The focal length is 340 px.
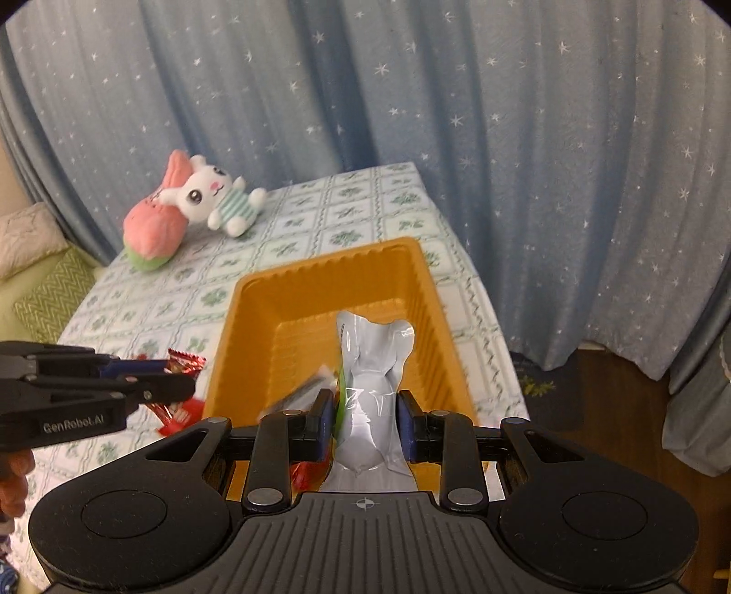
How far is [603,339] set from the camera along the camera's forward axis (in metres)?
1.031

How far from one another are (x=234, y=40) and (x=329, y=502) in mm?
908

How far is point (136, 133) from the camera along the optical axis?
772mm

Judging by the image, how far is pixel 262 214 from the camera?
0.652 meters

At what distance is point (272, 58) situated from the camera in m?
0.542

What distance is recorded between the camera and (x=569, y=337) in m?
0.955

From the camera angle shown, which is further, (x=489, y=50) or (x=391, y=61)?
(x=391, y=61)

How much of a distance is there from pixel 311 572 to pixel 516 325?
1103 millimetres

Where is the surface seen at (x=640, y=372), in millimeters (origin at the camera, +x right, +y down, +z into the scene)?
(1033, 211, 959)

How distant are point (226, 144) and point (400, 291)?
2.319ft

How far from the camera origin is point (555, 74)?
1.541 feet

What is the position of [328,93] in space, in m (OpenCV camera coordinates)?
(-0.081, -0.498, 0.645)

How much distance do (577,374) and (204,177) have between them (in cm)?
125.0

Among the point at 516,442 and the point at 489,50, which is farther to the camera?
the point at 489,50

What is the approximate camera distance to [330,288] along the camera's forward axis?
0.393m

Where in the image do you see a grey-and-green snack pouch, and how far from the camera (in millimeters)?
(369, 392), 131 millimeters

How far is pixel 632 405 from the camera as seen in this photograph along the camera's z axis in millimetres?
896

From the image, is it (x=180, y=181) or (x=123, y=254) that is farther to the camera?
(x=123, y=254)
